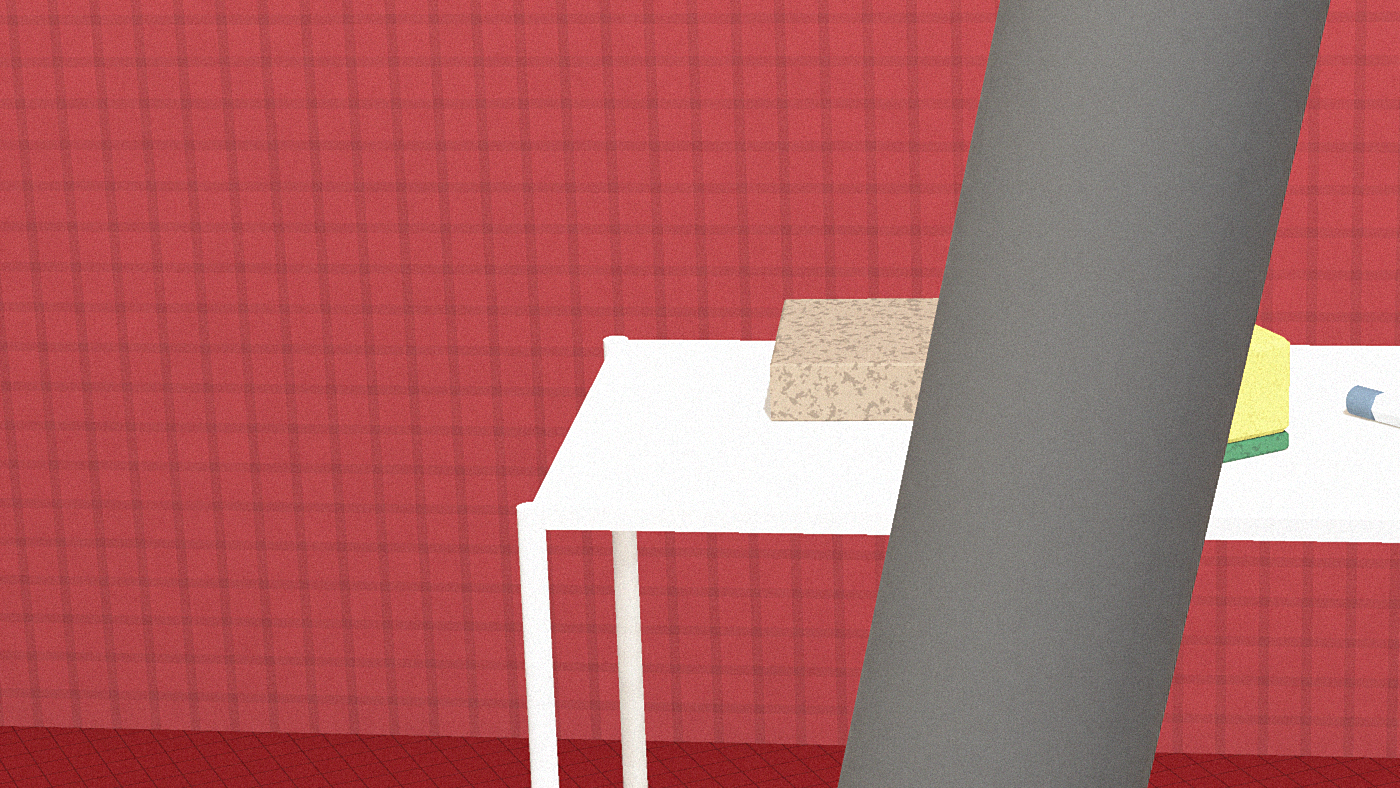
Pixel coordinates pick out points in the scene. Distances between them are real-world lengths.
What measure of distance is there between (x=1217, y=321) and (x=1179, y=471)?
0.074 ft

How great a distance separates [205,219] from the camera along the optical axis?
11.155 feet

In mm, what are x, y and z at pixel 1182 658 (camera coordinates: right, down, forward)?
(407, 223, 3406)

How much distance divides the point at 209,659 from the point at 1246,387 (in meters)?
2.358

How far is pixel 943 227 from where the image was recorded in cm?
331.3

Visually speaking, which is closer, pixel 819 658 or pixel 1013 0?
pixel 1013 0

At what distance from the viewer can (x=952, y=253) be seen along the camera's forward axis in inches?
22.86

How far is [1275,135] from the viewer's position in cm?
56.0

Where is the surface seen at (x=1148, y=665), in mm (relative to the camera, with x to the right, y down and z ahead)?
(65, 39, 585)

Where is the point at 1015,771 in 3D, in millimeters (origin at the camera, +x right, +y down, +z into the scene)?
(46, 54, 583)

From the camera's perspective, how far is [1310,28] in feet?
1.829

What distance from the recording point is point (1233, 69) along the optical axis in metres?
0.551

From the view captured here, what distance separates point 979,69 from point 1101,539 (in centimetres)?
271.5

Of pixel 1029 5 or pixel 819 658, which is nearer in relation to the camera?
pixel 1029 5

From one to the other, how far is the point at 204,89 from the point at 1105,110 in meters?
2.857

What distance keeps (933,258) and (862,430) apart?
202.0cm

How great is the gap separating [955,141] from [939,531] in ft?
8.935

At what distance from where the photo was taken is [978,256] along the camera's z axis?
0.570 metres

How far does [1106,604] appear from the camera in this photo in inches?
22.67

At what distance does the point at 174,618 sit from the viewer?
3.524m
